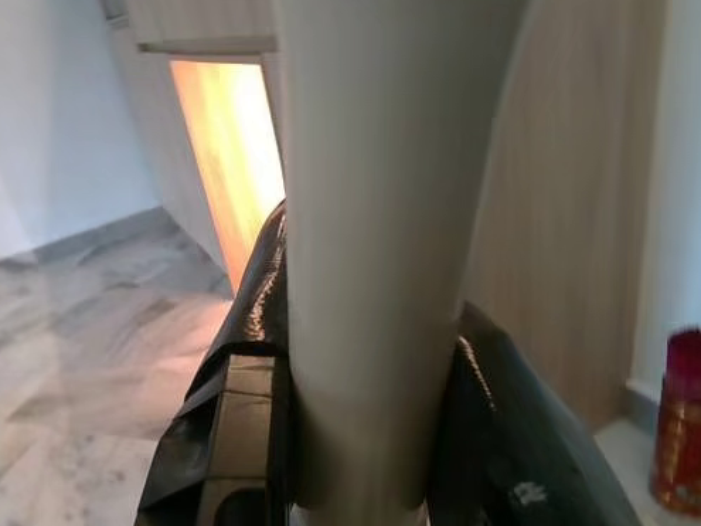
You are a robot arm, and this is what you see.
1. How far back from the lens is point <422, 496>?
8.1 cm
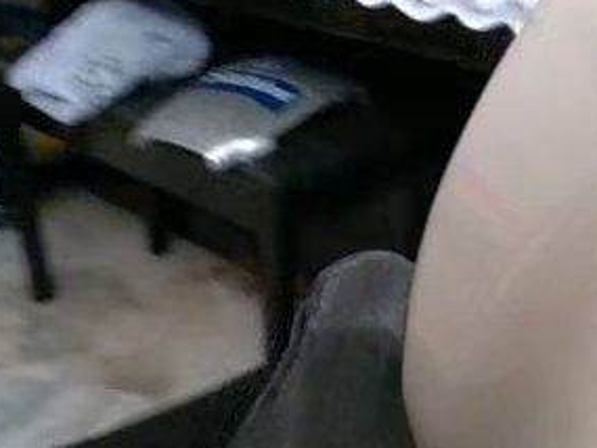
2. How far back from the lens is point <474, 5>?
78.4 cm
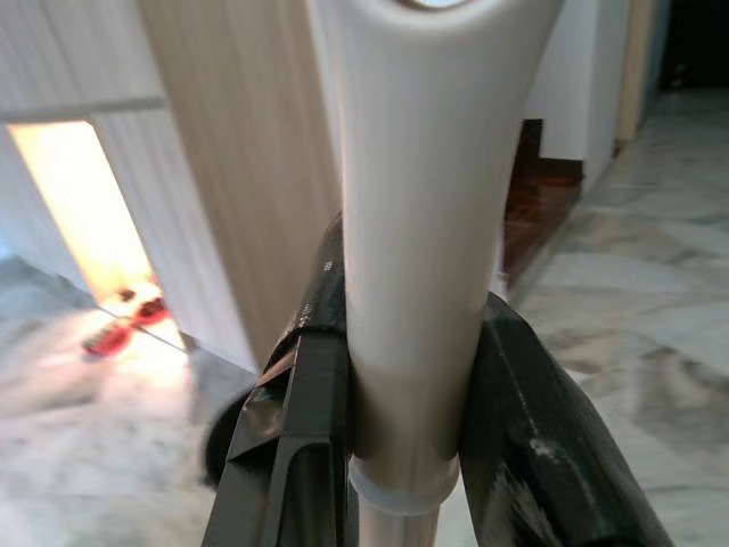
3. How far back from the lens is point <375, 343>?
6.8 cm
